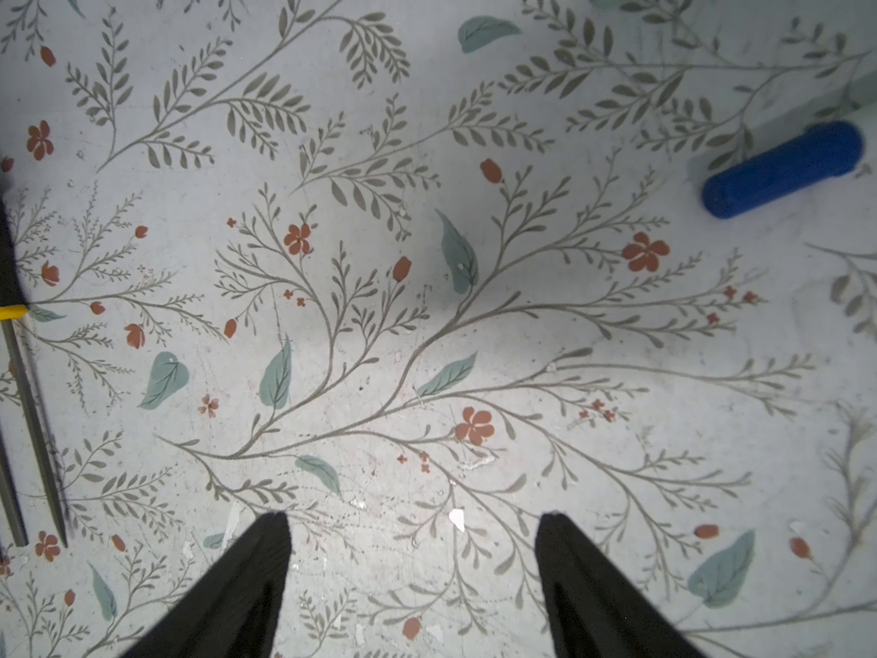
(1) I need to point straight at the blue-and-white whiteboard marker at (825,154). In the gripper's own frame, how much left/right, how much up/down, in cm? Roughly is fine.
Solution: right by 13; up by 8
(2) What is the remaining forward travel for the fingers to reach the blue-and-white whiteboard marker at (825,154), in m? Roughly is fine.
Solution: 0.06
